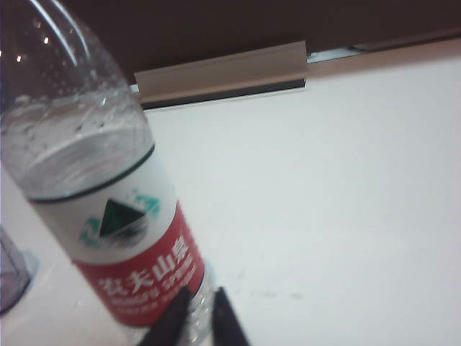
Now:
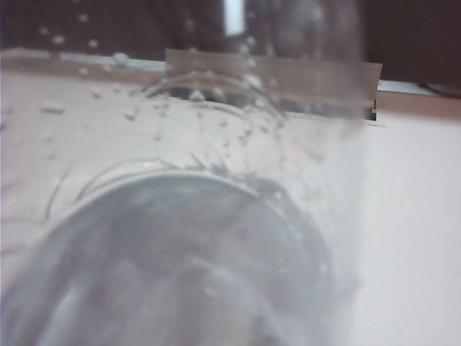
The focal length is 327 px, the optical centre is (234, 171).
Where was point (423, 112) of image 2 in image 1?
[345, 70]
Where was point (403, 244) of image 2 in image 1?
[299, 166]
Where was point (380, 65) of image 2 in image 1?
[303, 42]
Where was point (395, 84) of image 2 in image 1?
[328, 53]
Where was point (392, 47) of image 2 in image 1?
[309, 25]
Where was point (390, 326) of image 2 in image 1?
[278, 212]
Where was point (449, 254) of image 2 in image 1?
[330, 164]
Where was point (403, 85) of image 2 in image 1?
[334, 52]
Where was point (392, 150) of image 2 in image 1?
[310, 106]
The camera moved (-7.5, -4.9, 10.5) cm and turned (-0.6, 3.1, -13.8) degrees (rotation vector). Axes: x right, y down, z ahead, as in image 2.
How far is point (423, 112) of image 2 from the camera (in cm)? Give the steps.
Match in image 1: (345, 70)
Lens distortion: small
Corrected for the turn = (345, 70) rotated by (0.6, -3.1, 13.8) degrees = (347, 95)
Disparity in x = 347 - 423 = -76 px
Pixels from centre = 347 - 234 = 113 px
Depth = (focal length * move right - pixels from centre * move ahead) / disparity = (327 * (-7.5) - 113 * 10.5) / (-76) = (-2452.5 - 1186.5) / (-76) = -3639 / (-76) = 47.9 cm
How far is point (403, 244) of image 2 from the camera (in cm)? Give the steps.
Match in image 1: (299, 166)
Lens distortion: small
Corrected for the turn = (299, 166) rotated by (0.6, -3.1, 13.8) degrees = (281, 176)
Disparity in x = 281 - 403 = -122 px
Pixels from centre = 281 - 234 = 47 px
Depth = (focal length * move right - pixels from centre * move ahead) / disparity = (327 * (-7.5) - 47 * 10.5) / (-122) = (-2452.5 - 493.5) / (-122) = -2946 / (-122) = 24.1 cm
